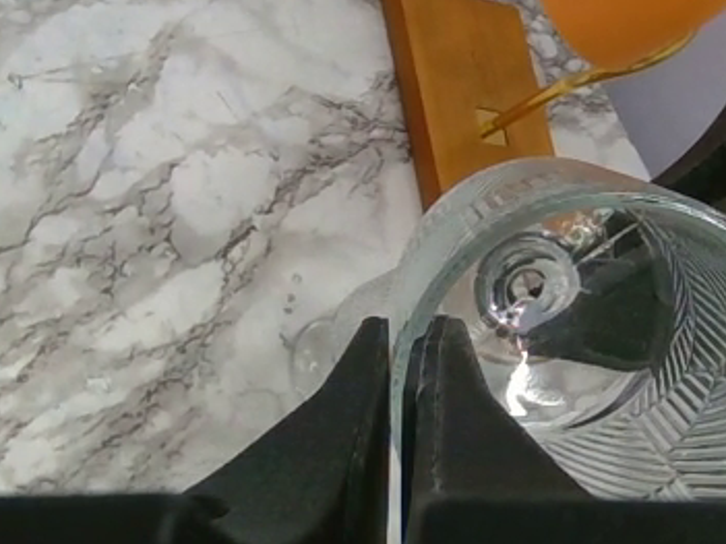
**Question:** What is the depth value of the spot at [580, 228]? No need to be exact. Use a full sentence.
**Answer:** The scene depth at the spot at [580, 228] is 17 centimeters.

**Question:** So which is further, the spot at [377, 1] or the spot at [431, 443]? Use a full sentence.
**Answer:** Of the spot at [377, 1] and the spot at [431, 443], the more distant from the viewpoint is the spot at [377, 1].

**Question:** Does the spot at [447, 391] or the spot at [563, 514] sit farther from the camera? Use a full sentence.
**Answer:** Comparing how far the spot at [447, 391] and the spot at [563, 514] are from the camera, the farther is the spot at [447, 391].

